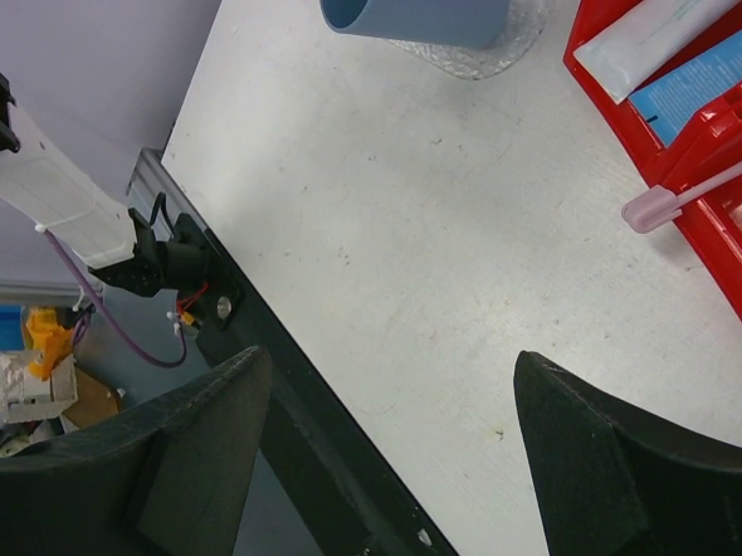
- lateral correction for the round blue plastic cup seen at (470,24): 6cm right.
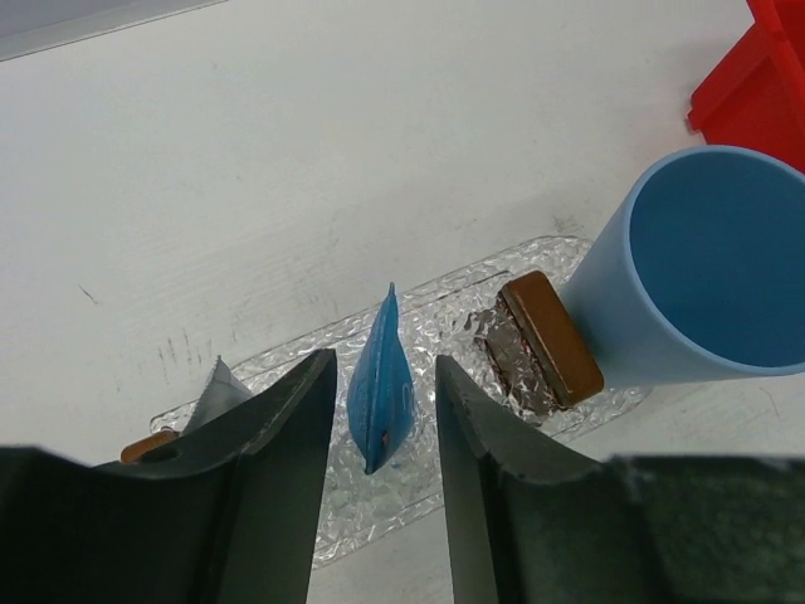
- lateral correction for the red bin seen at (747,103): 22cm right.
